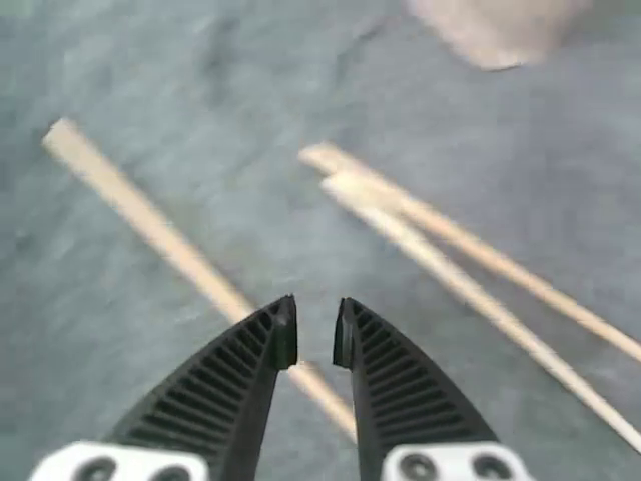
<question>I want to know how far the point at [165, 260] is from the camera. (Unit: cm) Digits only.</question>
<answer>17.4</answer>
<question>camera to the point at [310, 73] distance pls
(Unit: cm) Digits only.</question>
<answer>18.2</answer>
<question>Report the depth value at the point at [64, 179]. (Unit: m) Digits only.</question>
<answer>0.171</answer>
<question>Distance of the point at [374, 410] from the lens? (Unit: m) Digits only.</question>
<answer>0.090</answer>
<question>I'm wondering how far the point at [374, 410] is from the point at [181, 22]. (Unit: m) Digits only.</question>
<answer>0.162</answer>
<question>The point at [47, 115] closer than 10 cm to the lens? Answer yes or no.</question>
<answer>No.</answer>
